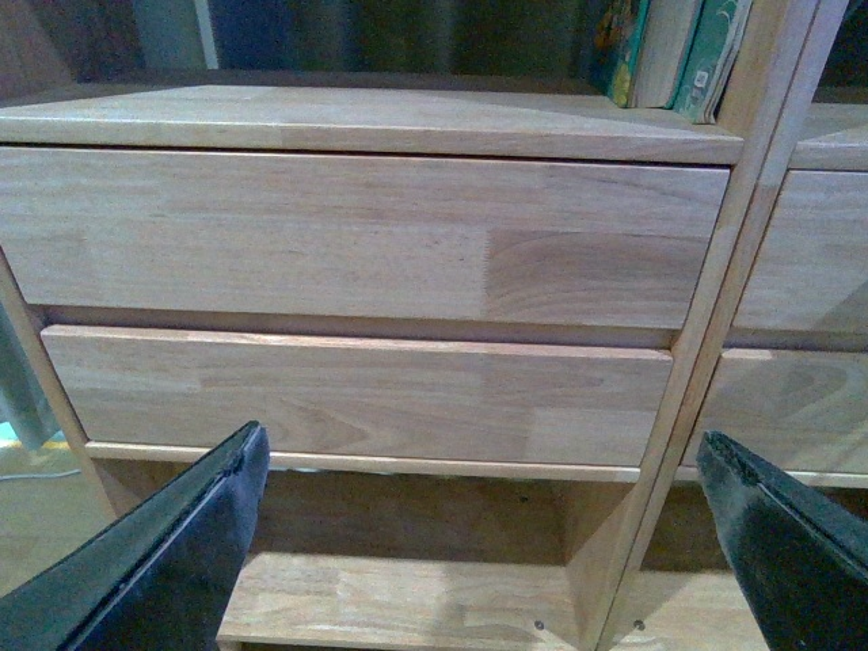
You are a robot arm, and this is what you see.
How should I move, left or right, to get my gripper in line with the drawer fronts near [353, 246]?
left
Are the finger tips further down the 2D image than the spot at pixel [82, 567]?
no
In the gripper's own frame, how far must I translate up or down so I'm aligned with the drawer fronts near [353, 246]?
down 8.0 cm
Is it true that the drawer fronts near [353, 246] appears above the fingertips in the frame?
yes
